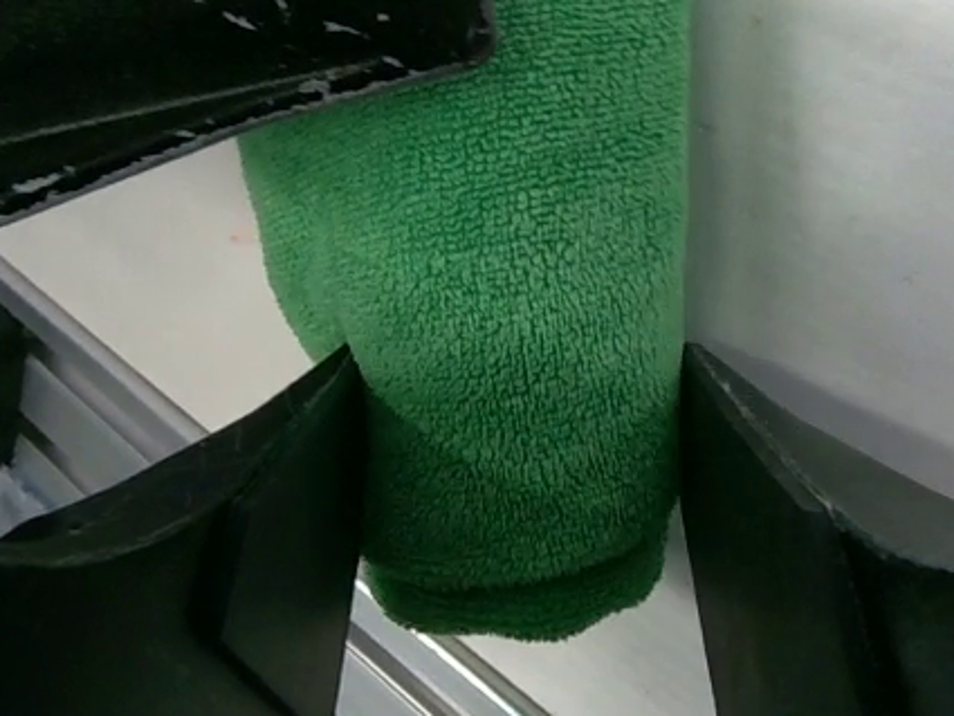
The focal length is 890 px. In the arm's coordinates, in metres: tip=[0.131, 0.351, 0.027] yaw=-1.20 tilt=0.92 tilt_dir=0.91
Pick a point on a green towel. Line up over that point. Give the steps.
Green towel: pixel (477, 227)
Spot straight below the gripper: (523, 364)
Error right in the image ≈ 0.012 m, after correcting for the viewing angle (in raw pixels, the point is left of the landing spot)
Error up in the image ≈ 0.025 m
Image right, in the arm's axes = (cos(yaw), sin(yaw)) = (cos(-1.20), sin(-1.20)) = (0.362, -0.932)
Image up, in the arm's axes = (-sin(yaw), cos(yaw)) = (0.932, 0.362)
Move = error right × image right + error up × image up = 0.012 × (0.362, -0.932) + 0.025 × (0.932, 0.362) = (0.028, -0.002) m
Target = tip + move = (0.131, 0.351) + (0.028, -0.002) = (0.159, 0.349) m
Length of the move = √(0.028² + (-0.002)²) = 0.028 m
Lined up before the move (within 0.02 m)? 0.028 ≥ 0.02, so no
